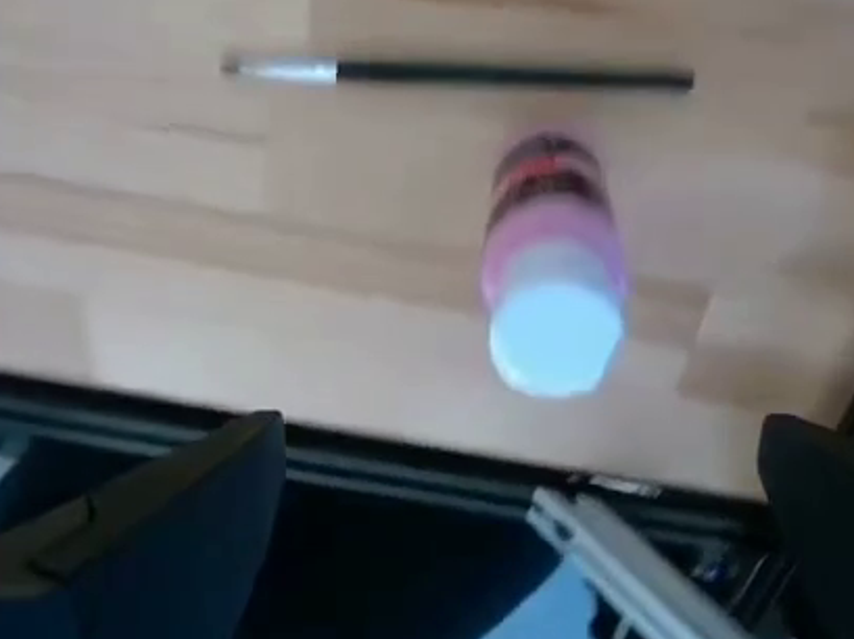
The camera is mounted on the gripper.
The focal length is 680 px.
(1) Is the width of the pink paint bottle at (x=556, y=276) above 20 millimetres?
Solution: Yep.
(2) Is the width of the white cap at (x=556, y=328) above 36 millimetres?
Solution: Nope.
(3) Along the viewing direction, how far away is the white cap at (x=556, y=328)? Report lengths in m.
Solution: That's 0.132 metres.
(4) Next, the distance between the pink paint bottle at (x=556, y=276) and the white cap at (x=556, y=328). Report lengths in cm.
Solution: I'd say 1.0 centimetres.
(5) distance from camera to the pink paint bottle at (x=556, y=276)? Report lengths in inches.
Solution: That's 5.2 inches.
